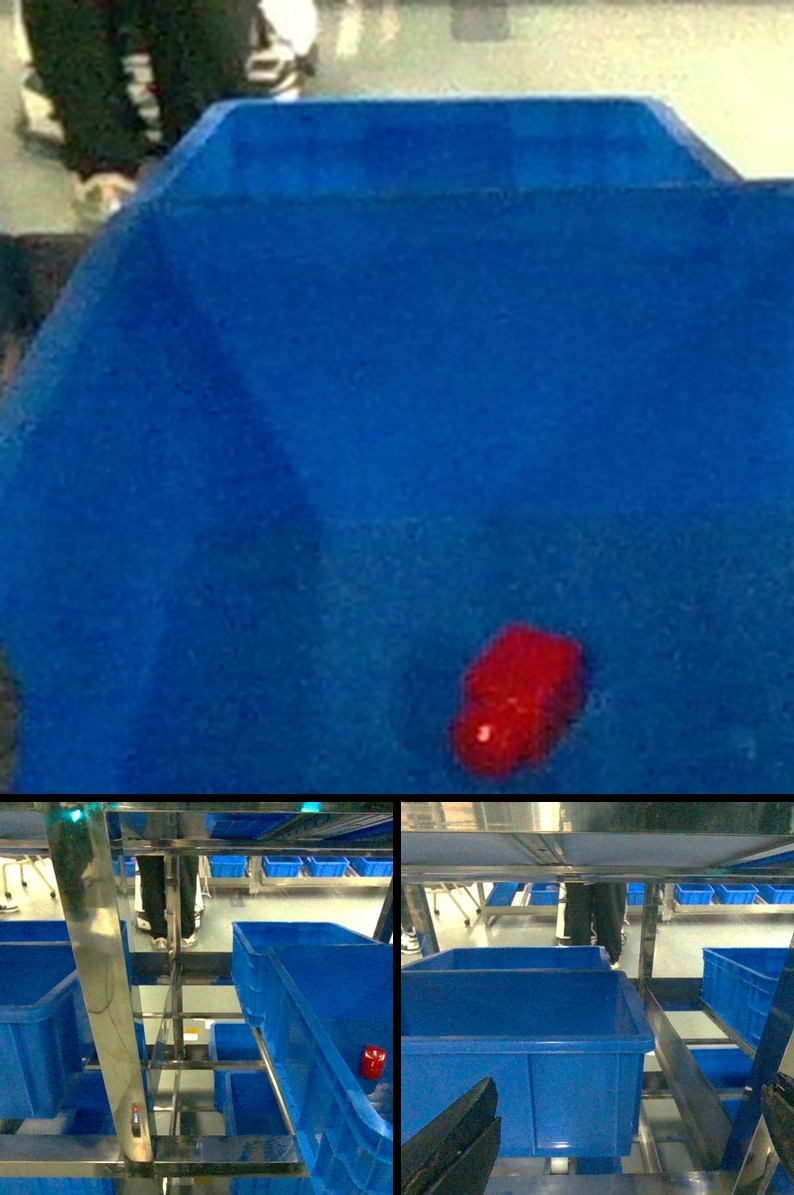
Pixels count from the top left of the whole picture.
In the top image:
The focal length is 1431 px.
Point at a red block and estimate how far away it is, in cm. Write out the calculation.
Location: (519, 696)
Endpoints: (500, 780), (540, 630)
Apparent size = sqrt((540 - 500)^2 + (780 - 630)^2) = 155 px
True size: about 6.0 cm
Depth = focal length * true size / apparent size = 1431 * 6.0 / 155 = 55.4 cm
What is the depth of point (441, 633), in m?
0.60
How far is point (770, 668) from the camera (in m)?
0.58
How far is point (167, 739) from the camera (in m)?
0.54
